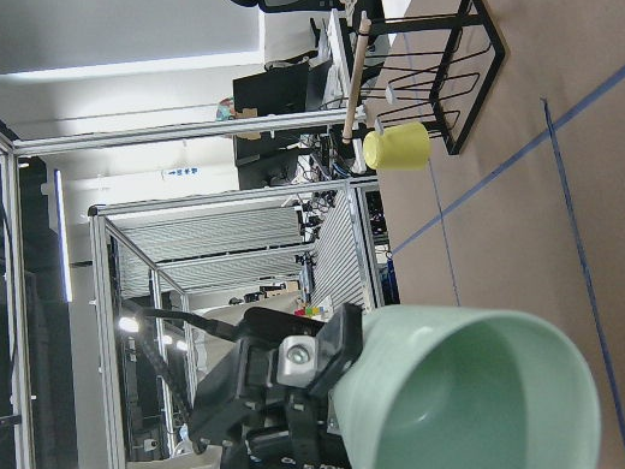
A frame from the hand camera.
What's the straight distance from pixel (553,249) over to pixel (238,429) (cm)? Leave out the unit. 50.9
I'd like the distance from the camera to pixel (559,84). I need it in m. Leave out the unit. 0.622
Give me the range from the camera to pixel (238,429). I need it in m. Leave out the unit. 0.307
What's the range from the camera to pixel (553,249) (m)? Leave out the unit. 0.679
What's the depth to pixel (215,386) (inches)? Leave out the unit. 11.7
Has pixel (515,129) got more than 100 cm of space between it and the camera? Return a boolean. false
